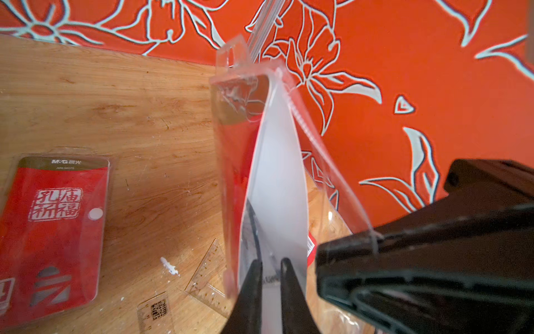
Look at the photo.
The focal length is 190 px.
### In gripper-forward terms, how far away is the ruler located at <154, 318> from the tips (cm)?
4.8

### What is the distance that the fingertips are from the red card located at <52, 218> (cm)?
25.3

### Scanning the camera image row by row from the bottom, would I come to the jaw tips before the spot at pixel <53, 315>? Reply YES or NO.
NO

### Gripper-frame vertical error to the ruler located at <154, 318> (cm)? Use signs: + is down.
14.8

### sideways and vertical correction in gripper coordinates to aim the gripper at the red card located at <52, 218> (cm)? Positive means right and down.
[-23.1, 5.2]

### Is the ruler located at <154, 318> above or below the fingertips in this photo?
below

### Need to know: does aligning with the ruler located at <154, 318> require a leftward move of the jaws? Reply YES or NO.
YES

